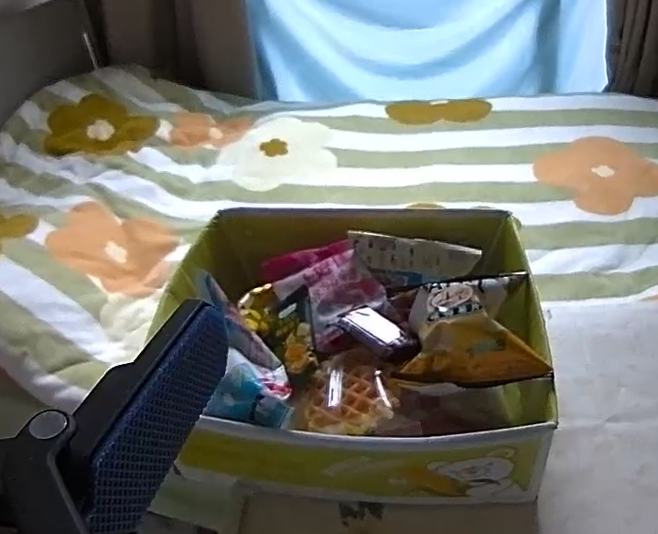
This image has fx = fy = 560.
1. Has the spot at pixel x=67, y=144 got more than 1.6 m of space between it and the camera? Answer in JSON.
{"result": false}
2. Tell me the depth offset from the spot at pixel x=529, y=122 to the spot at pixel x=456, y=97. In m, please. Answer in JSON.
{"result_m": 0.29}
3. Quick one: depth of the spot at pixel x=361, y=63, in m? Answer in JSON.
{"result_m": 1.59}
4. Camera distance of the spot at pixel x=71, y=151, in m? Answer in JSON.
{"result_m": 1.24}
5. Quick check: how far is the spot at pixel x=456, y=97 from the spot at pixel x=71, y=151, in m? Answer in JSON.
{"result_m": 1.09}
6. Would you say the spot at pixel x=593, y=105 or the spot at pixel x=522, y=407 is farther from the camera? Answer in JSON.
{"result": "spot at pixel x=593, y=105"}
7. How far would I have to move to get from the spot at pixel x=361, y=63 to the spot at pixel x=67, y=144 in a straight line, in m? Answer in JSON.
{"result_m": 0.88}
